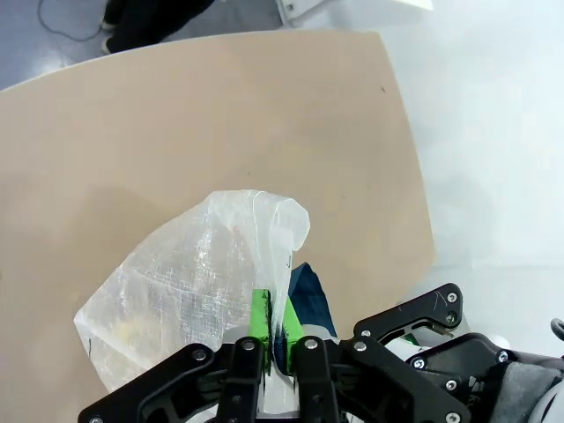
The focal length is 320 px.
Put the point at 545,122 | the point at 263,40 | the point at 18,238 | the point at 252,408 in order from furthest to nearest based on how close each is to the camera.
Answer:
the point at 545,122, the point at 263,40, the point at 18,238, the point at 252,408

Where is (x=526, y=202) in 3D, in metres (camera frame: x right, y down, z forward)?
(0.897, -0.051, 0.932)

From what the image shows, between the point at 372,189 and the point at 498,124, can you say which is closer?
the point at 372,189

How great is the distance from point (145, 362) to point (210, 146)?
269 mm

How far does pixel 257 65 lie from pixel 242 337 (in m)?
0.43

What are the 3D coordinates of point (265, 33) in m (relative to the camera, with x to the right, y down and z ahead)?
(-0.025, -0.288, 0.450)

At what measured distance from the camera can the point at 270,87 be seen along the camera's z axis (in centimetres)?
45.5

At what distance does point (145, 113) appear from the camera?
0.35 m

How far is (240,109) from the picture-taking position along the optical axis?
42.4cm

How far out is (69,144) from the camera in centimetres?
29.3

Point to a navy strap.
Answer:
(310, 295)

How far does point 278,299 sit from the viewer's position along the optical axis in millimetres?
137

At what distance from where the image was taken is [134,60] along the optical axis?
0.33 meters

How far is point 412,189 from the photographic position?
0.68 m

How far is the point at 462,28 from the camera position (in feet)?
2.82

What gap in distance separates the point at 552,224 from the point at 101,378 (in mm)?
1333

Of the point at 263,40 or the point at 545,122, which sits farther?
the point at 545,122

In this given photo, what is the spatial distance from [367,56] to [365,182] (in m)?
0.28
